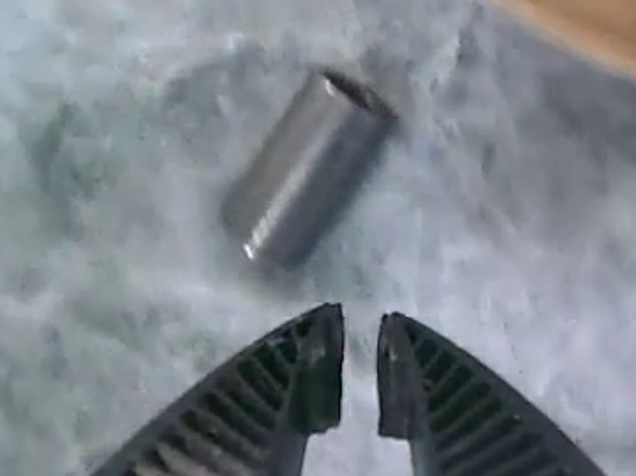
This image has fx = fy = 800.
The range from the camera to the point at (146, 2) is 168 mm.
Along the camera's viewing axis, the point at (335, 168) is 159 mm out.
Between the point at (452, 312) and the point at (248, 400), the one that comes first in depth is the point at (248, 400).
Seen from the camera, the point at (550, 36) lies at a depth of 149 mm.
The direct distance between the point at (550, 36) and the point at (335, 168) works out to 49 mm.
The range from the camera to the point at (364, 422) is 179 mm.
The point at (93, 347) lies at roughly 189 mm from the camera.
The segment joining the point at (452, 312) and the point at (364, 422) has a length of 32 mm.
